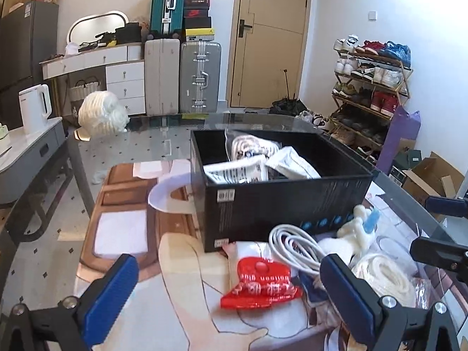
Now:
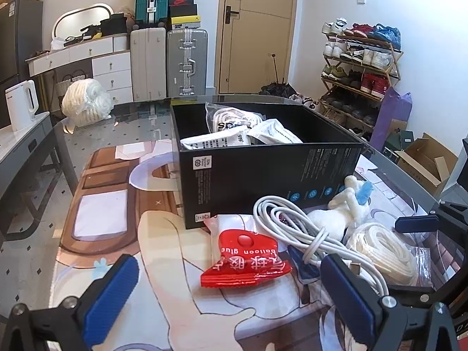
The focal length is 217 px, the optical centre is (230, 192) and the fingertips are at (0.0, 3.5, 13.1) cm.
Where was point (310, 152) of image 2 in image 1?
[324, 186]
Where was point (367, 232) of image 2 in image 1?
[370, 263]
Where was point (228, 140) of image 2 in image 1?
[247, 169]
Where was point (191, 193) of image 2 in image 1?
[213, 221]
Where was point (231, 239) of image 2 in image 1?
[249, 266]
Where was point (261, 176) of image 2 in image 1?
[277, 207]
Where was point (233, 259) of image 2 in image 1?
[251, 284]
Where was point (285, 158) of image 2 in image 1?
[301, 192]
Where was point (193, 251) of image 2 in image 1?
[212, 274]
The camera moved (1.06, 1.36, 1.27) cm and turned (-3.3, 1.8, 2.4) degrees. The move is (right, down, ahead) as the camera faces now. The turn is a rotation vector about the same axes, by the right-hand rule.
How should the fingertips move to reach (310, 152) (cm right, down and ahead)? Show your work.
Same point in image 1: (324, 186)
Lens distortion: too large to triangulate
Depth by eye ≈ 17.0 cm
Right of the camera ≈ 6.7 cm
Down from the camera ≈ -3.4 cm
Offset = (right, down, depth) − fingertips = (6.7, -3.4, 17.0) − (0.0, 3.5, 13.1) = (6.7, -6.9, 3.9) cm
Would closing now pinch that exact spot? no
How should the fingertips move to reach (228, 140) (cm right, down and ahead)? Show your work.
Same point in image 1: (247, 169)
Lens distortion: small
With the camera's turn undone = (247, 169) rotated by (3.3, -1.8, -2.4) degrees = (239, 156)
Disparity in y = 156 − 140 = 16 px
Pixels from centre = 156 − 192 = -36 px
Depth = (focal length × move down − pixels from centre × move ahead) / disparity = (217 × 1.36 − (-36) × 1.27) / 16 = (295.12 − (-45.72)) / 16 = 340.84 / 16 = 21.3 cm
Right of the camera = (x − centre x) × depth / focal length = (228 − 230) × 21.3 / 217 = -0.2 cm
Down from the camera = (y − centre y) × depth / focal length = (140 − 192) × 21.3 / 217 = -5.1 cm
Offset = (right, down, depth) − fingertips = (-0.2, -5.1, 21.3) − (0.0, 3.5, 13.1) = (-0.2, -8.6, 8.2) cm
Would closing now pinch that exact spot? no
